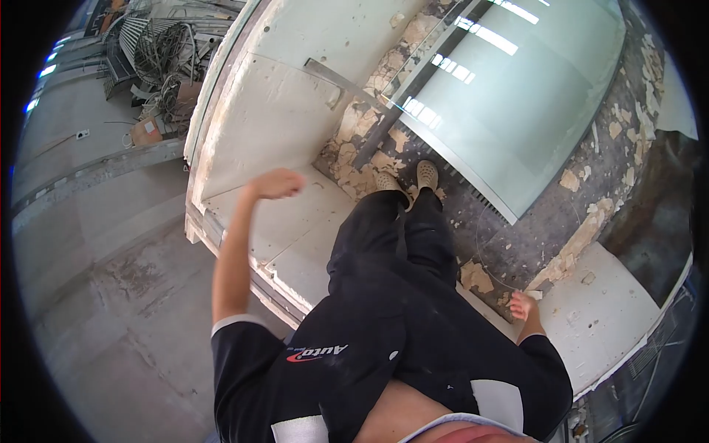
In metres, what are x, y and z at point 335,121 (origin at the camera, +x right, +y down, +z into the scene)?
(-0.158, -0.577, 1.306)

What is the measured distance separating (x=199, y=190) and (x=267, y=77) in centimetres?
47.2

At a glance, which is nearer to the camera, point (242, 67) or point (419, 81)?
point (242, 67)

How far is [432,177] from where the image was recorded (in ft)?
4.133

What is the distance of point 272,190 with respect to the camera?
0.420 metres

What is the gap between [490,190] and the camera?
3.069ft

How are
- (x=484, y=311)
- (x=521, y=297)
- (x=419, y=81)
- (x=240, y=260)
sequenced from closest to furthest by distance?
(x=240, y=260) → (x=521, y=297) → (x=419, y=81) → (x=484, y=311)

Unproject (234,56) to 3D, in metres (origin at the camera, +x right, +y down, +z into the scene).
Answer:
(-0.381, -0.479, 0.476)

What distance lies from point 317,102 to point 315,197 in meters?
0.497

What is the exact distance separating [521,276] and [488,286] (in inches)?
11.04

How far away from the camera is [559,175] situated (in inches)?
40.29

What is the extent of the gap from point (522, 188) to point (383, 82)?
1.330 metres

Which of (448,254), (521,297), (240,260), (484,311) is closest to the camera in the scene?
(240,260)

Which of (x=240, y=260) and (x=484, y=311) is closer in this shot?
(x=240, y=260)

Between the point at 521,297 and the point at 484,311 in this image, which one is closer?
the point at 521,297

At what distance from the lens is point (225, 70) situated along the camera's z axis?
50.0 centimetres

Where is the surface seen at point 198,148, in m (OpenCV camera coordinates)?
(-0.573, -0.237, 0.624)

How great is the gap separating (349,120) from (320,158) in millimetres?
322

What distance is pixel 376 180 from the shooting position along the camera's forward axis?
1.389 m

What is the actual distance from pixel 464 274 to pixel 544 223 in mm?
678

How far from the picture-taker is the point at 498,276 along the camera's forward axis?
4.511 ft

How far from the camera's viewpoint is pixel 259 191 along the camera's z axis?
0.393 meters

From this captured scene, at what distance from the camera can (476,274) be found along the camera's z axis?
1387 millimetres
